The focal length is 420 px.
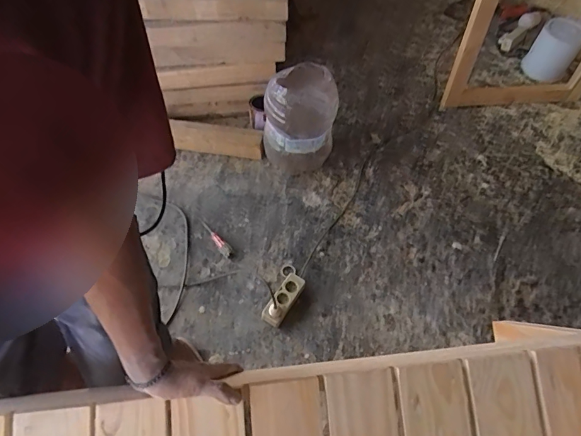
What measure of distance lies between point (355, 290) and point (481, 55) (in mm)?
1378

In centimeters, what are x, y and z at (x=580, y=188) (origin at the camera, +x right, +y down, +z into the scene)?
(106.9, -11.0, 154.5)

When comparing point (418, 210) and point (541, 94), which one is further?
point (541, 94)

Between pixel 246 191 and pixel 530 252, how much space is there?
984 millimetres

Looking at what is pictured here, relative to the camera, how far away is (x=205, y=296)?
4.151ft

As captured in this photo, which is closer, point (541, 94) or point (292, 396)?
point (292, 396)

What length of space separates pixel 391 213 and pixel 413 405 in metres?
0.912

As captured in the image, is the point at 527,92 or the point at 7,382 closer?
the point at 7,382

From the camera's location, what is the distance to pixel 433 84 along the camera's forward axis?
6.038 ft

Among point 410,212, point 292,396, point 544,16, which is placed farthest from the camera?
point 544,16

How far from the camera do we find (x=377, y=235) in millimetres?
1377

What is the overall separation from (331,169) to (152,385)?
112.2cm

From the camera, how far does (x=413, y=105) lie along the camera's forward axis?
1723 mm

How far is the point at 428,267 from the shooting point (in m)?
1.306

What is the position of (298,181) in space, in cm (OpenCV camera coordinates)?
(2.8, -13.0, 150.2)

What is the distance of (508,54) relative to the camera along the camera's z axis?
1939 mm

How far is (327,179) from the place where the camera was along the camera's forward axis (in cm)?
151.6

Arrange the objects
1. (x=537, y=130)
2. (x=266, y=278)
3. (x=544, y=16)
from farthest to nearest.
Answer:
(x=544, y=16) → (x=537, y=130) → (x=266, y=278)

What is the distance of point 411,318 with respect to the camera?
4.031 feet

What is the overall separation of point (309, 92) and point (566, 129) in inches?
42.56

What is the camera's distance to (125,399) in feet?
1.754

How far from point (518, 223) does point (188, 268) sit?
1.128m

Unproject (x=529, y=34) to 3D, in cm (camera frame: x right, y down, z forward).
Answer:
(107.7, -82.9, 189.4)
